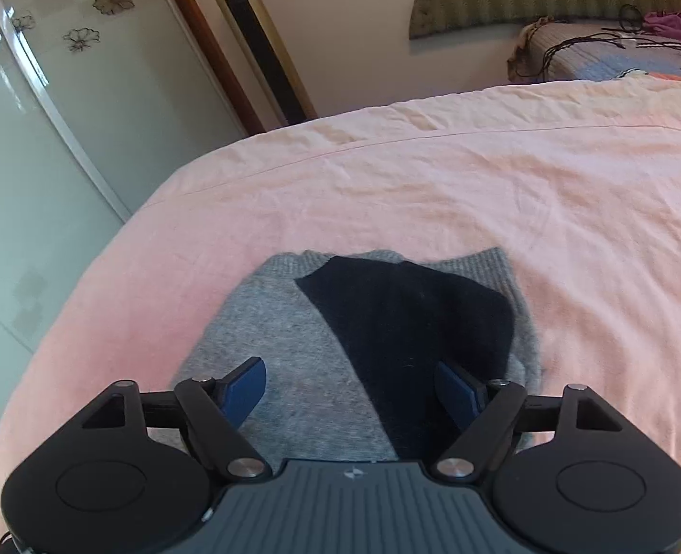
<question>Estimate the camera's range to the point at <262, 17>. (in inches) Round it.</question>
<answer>36in</answer>
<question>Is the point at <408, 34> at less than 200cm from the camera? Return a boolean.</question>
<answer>true</answer>
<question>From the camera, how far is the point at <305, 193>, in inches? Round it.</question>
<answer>15in</answer>
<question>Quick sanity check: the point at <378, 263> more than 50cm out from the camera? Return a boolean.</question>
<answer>false</answer>
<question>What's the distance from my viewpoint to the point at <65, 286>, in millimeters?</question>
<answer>701mm</answer>
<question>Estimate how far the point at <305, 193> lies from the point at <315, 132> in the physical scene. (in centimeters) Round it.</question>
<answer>18cm</answer>
